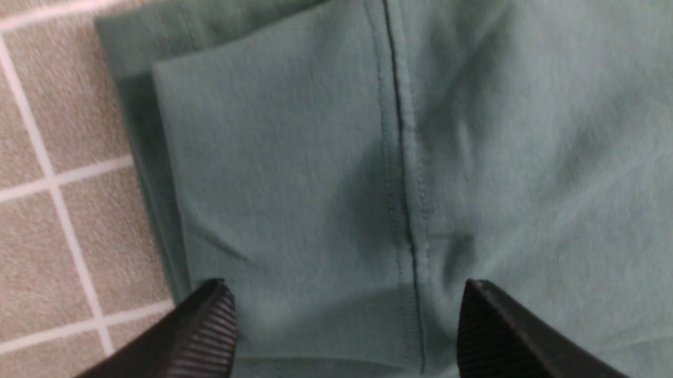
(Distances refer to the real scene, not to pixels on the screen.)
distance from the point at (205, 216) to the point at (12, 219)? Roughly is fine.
The vector from the point at (205, 216) to the point at (12, 219) has a length of 5 cm.

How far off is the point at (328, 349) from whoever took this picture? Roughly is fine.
The point at (328, 349) appears at a camera distance of 13 cm.

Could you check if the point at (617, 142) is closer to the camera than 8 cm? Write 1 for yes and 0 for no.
0

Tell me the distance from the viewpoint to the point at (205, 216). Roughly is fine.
Judging by eye, the point at (205, 216) is 12 cm from the camera.

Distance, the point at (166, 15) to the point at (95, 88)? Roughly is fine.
From the point at (166, 15) to the point at (95, 88) it is 3 cm.

